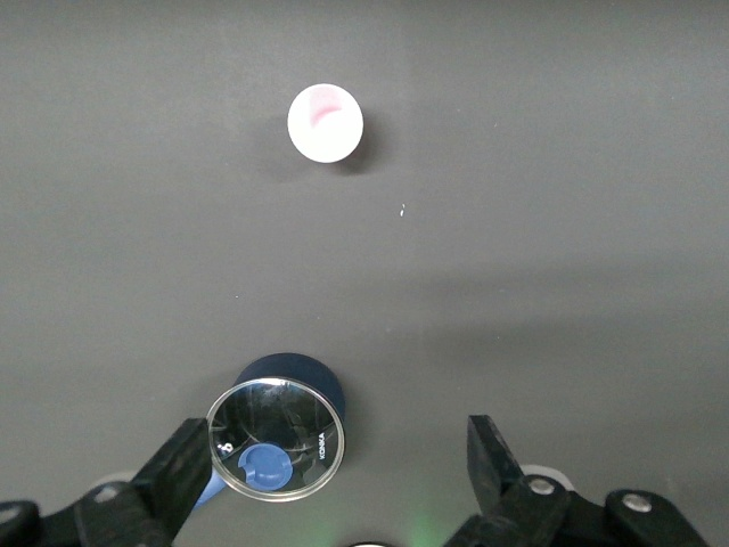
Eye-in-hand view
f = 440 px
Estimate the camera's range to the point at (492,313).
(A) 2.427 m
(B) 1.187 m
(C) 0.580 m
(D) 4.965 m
(C) 0.580 m
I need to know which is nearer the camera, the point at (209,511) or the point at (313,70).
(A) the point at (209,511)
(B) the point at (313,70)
(B) the point at (313,70)
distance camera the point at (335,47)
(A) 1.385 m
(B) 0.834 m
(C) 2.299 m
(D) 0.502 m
(D) 0.502 m
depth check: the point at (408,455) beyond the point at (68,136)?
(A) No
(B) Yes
(B) Yes
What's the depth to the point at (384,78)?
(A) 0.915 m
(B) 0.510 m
(B) 0.510 m
